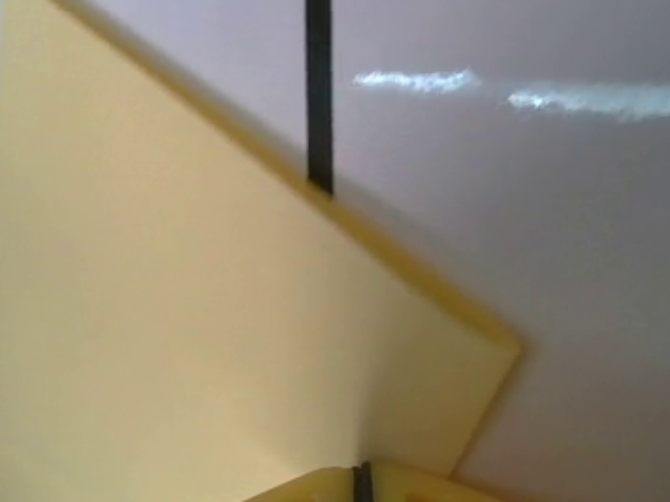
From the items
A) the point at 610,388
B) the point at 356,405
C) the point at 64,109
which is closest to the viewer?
the point at 610,388

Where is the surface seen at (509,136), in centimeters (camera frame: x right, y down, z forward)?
(1.7, -1.1, 7.2)

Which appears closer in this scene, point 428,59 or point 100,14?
point 428,59

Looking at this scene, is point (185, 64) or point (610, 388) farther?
point (185, 64)

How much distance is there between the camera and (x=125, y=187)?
0.110m

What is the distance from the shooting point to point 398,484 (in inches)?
3.25

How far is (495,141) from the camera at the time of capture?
7.3 centimetres

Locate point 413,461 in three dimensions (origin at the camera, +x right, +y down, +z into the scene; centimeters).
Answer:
(0.9, 2.5, 9.0)

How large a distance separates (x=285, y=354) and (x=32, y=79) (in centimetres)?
6.2

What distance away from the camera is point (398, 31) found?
77 mm

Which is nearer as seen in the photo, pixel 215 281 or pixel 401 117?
pixel 401 117

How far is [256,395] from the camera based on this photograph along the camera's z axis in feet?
0.340

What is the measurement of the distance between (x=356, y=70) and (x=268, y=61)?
0.043 ft

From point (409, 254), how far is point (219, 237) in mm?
30

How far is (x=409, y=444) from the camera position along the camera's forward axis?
0.089m

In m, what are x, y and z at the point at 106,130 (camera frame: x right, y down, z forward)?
(-0.034, -0.018, 0.110)

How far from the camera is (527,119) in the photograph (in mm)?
71

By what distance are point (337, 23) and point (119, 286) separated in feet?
0.191

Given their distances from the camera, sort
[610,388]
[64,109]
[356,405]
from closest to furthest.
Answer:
1. [610,388]
2. [356,405]
3. [64,109]

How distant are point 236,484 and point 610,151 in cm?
7.4

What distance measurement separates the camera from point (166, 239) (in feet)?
0.352

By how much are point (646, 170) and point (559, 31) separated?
0.58 inches

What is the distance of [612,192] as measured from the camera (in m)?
0.067
